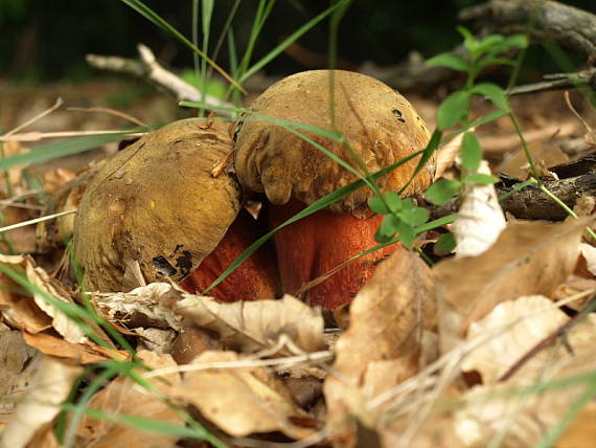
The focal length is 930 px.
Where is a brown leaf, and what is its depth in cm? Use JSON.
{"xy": [381, 338], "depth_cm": 31.5}
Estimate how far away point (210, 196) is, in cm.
40.3
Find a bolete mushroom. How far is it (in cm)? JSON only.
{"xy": [323, 175], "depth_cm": 37.9}
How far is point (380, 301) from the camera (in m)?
0.32
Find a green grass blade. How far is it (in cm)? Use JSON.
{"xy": [310, 211], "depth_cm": 37.3}
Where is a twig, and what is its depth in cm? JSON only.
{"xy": [244, 364], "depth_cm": 30.9}
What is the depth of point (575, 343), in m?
0.30
